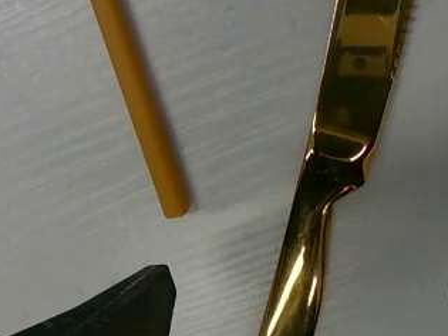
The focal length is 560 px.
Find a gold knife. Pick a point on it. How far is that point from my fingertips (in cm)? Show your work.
Where the fingertips would meet: pixel (309, 280), depth ≈ 14.9 cm
Gold knife: pixel (340, 133), depth ≈ 15.0 cm
Forward = object depth - fingertip depth = 15.0 - 14.9 = 0.1 cm
Right of the fingertips ≈ 0.8 cm
Down from the fingertips ≈ -3.9 cm
Straight-line distance = sqrt(forward^2 + right^2 + down^2) = sqrt(0.1^2 + 0.8^2 + (-3.9)^2) = 4.0 cm
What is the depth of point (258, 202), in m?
0.162
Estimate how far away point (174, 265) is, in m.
0.173
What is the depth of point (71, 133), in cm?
16.0
